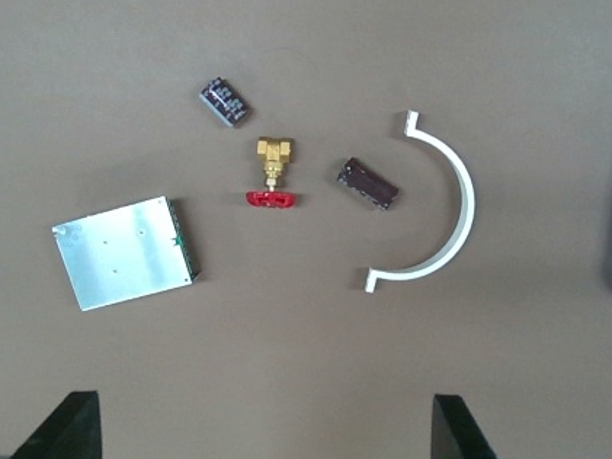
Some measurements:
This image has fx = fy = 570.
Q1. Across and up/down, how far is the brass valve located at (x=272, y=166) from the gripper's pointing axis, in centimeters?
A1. Move 2.0 cm left and 7.3 cm up.

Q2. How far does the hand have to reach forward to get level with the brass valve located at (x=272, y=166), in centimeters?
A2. 43.2 cm from the fingertips.

